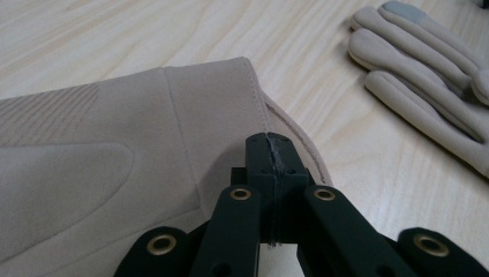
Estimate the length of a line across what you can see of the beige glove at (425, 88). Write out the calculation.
Physical span ≈ 5.5 cm
Opposite edges: (404, 117), (461, 42)
Apparent span = sqrt((461 - 404)^2 + (117 - 42)^2) = 94 px
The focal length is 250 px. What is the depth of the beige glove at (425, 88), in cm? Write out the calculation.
Depth = focal length * physical span / apparent span = 250 * 5.5 / 94 = 14.6 cm
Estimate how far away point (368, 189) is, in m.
0.12
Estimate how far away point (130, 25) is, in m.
0.15
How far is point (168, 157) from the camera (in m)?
0.09
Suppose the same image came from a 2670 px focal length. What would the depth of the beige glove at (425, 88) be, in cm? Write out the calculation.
Depth = focal length * physical span / apparent span = 2670 * 5.5 / 94 = 156.2 cm
